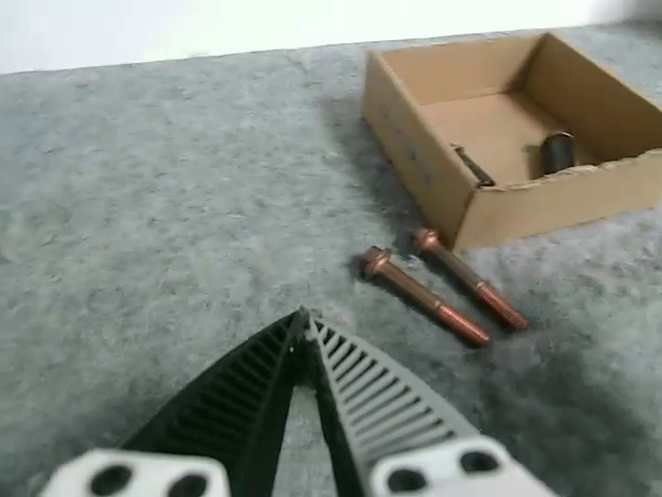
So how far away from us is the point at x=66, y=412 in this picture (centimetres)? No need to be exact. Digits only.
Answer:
20
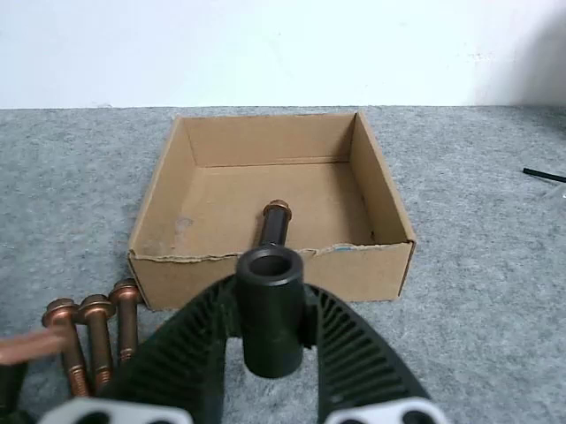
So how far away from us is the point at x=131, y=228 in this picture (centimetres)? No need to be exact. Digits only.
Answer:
30
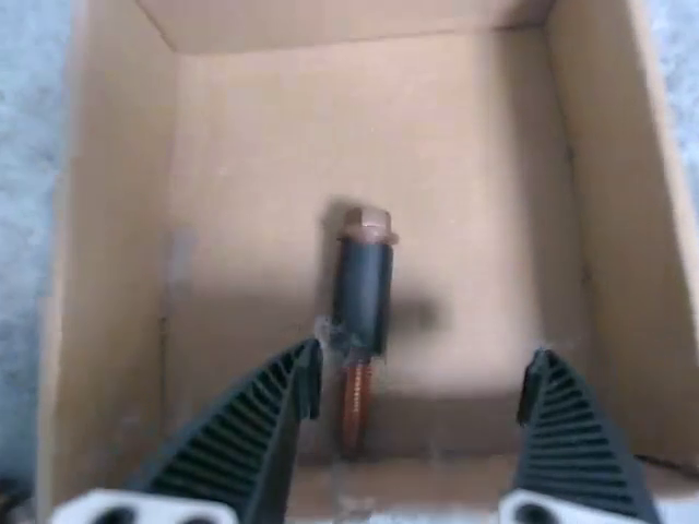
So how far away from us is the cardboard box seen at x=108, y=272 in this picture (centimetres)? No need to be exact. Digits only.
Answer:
14
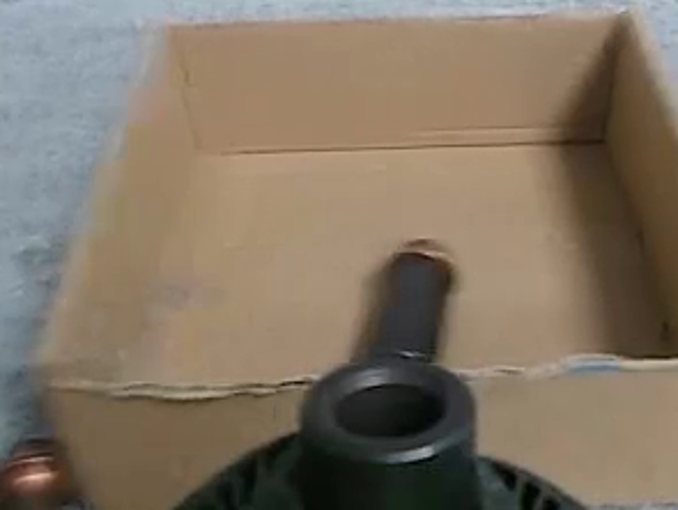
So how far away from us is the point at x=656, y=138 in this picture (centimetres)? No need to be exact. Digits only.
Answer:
29
